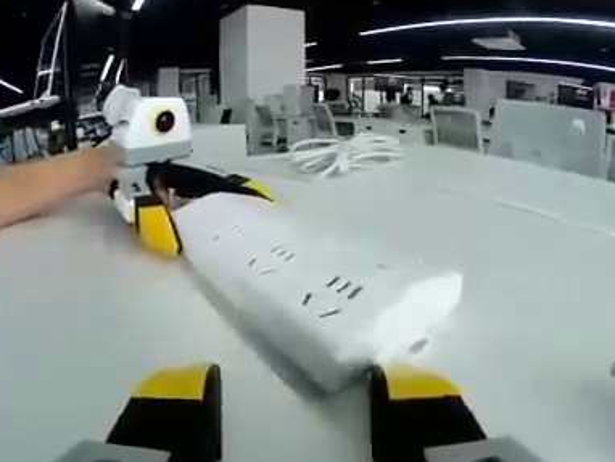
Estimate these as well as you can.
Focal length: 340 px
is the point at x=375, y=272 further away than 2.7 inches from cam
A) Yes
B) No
A

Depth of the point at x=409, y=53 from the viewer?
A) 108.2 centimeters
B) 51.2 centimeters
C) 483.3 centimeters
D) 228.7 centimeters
C

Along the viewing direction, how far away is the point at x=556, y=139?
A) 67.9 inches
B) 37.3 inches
B

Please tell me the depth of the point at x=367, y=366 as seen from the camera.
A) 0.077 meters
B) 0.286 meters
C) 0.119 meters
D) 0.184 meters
C

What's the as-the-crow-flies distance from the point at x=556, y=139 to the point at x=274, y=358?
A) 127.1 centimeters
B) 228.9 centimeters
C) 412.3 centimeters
A

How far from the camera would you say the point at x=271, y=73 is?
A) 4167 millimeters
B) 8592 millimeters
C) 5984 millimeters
A

